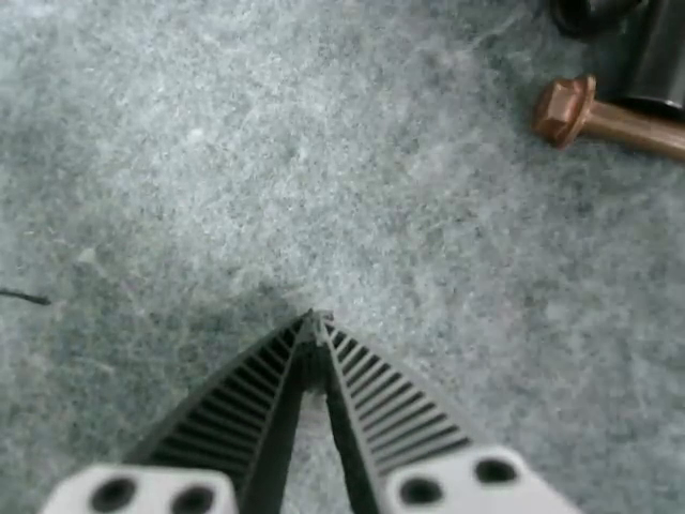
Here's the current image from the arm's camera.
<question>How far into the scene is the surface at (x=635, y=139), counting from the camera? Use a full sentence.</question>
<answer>The surface at (x=635, y=139) has a depth from the camera of 13.4 cm.</answer>
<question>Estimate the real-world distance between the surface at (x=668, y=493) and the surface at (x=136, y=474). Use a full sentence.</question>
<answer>Taking depth into account, the surface at (x=668, y=493) and the surface at (x=136, y=474) are 13.4 cm apart.</answer>
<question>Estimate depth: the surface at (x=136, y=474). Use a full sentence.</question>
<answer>The distance from the camera to the surface at (x=136, y=474) comes out to 7.2 cm.</answer>
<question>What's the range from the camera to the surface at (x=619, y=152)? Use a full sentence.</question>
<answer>The surface at (x=619, y=152) appears at a camera distance of 14.1 cm.</answer>
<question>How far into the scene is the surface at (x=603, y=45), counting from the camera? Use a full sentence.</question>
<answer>From the lens, the surface at (x=603, y=45) is about 14.6 cm away.</answer>
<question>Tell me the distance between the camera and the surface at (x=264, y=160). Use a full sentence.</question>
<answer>The surface at (x=264, y=160) is at a depth of 15.1 cm.</answer>
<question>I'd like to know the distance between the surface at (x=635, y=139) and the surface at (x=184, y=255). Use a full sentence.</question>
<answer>A straight line from the surface at (x=635, y=139) to the surface at (x=184, y=255) would be 13.4 cm long.</answer>
